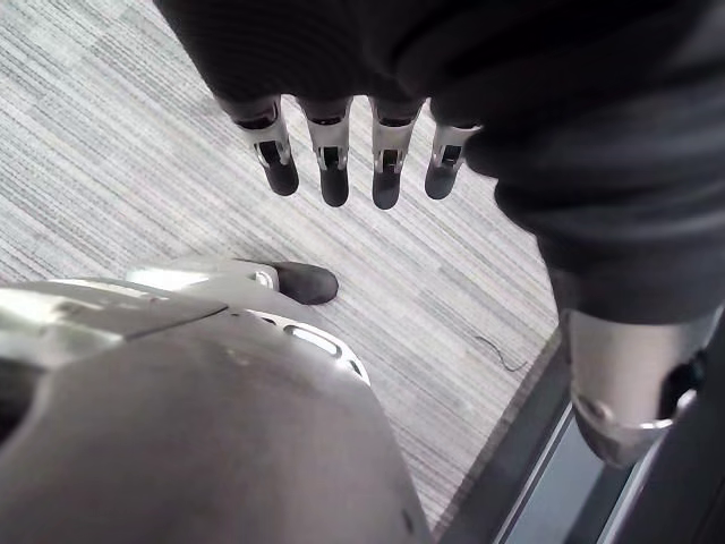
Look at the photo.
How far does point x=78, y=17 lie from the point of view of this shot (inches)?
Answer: From the lens, point x=78, y=17 is about 19.9 inches away.
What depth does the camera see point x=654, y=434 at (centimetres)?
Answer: Relative to the camera, point x=654, y=434 sits at a depth of 8.1 centimetres.
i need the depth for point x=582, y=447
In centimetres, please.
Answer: The distance between the lens and point x=582, y=447 is 50.6 centimetres.
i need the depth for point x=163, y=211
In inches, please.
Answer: Point x=163, y=211 sits 20.6 inches from the camera.
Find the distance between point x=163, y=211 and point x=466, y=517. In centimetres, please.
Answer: Straight-line distance, point x=163, y=211 to point x=466, y=517: 70.9 centimetres.
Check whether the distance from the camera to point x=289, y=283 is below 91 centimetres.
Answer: yep
